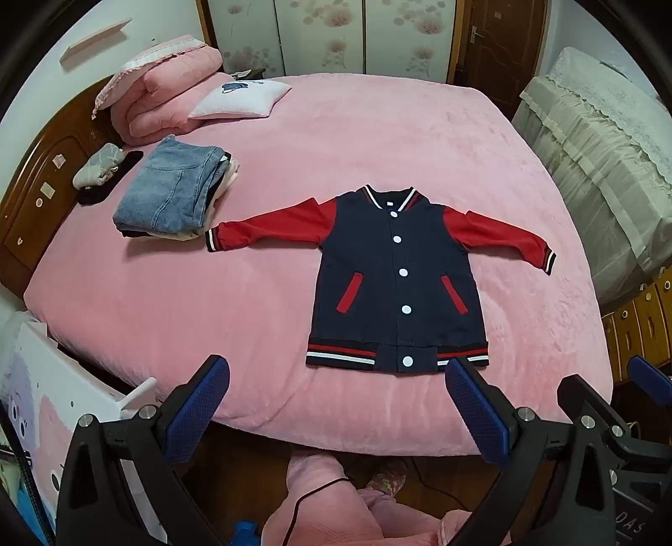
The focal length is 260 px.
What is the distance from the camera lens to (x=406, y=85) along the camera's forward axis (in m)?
1.05

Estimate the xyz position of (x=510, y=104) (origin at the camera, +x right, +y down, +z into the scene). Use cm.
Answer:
(191.8, -195.2, 180.3)

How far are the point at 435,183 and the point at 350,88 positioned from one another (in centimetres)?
84.6

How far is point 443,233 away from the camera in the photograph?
527mm

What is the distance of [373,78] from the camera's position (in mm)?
1120

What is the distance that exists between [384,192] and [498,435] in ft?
1.99

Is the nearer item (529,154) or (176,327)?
(176,327)

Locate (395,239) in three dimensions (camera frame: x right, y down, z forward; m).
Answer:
(0.127, -0.092, 0.523)

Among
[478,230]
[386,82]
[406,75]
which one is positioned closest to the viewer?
[478,230]

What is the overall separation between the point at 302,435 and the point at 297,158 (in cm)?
71.0

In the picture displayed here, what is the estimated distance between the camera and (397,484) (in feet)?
2.12

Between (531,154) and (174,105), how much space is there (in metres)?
1.56

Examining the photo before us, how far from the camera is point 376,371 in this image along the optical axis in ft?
1.31

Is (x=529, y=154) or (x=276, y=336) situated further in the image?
(x=529, y=154)

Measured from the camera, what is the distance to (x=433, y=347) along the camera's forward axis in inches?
15.72

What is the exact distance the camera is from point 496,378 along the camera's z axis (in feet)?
1.23

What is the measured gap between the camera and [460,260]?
1.608 feet
